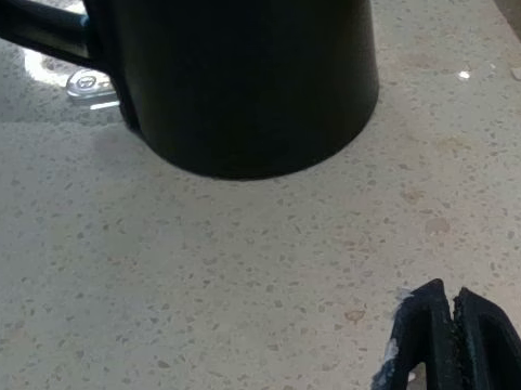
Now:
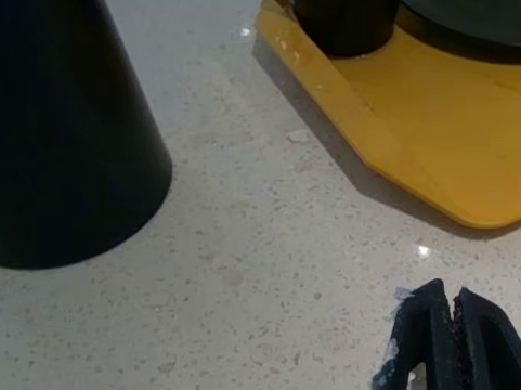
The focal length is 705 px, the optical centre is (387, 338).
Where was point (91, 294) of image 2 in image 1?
[278, 216]
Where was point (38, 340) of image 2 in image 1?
[216, 259]
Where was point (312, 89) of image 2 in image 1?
out of view
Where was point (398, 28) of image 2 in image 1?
out of view
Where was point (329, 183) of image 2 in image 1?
out of view
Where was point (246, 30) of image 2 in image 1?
out of view
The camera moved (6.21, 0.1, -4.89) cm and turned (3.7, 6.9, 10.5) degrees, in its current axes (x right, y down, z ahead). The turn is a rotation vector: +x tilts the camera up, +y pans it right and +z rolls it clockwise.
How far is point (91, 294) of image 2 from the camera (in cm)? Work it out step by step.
Match in image 1: (278, 216)
Lens distortion: small
With the camera's turn undone = (278, 216) rotated by (-3.7, -6.9, -10.5) degrees = (174, 290)
Shift in x = 174 - 91 = 83 px
Pixels from centre = 174 - 387 = -213 px
Depth = (focal length * move right - pixels from centre * move ahead) / shift = (705 * 6.21 - (-213) * (-4.89)) / 83 = (4378.05 - 1041.57) / 83 = 3336.48 / 83 = 40.2 cm
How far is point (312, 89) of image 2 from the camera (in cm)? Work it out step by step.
Match in image 1: out of view, so can't triangulate
Depth by eye: about 45.2 cm
